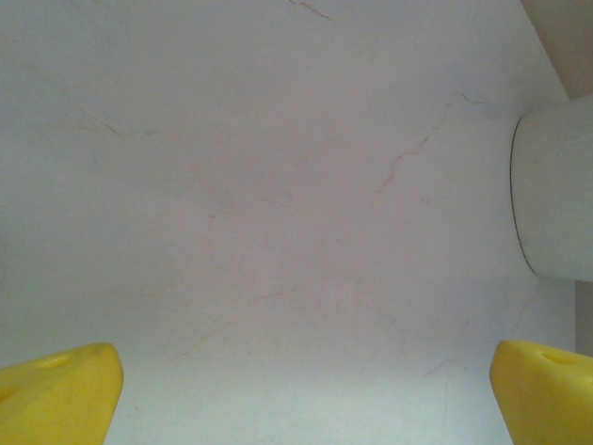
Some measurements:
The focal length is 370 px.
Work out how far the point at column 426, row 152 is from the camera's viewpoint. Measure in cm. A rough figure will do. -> 29 cm
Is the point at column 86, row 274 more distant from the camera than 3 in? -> Yep
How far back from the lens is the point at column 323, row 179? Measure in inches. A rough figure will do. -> 8 in
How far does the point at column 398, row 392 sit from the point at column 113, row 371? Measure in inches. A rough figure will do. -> 8 in
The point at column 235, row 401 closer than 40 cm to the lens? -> Yep
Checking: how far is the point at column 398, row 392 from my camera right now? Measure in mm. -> 248 mm
